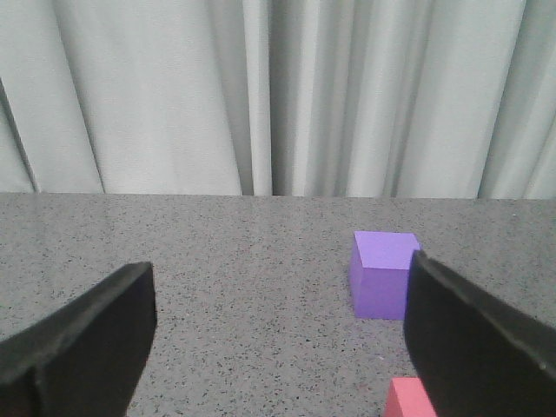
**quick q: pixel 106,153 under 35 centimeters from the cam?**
No

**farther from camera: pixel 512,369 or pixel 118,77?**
Pixel 118,77

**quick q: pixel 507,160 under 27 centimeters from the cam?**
No

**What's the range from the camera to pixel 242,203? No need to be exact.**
60 centimeters

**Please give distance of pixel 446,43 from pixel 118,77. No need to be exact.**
43 centimeters

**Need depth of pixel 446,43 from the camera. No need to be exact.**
55 centimeters

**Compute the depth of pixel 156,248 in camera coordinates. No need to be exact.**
50 centimeters

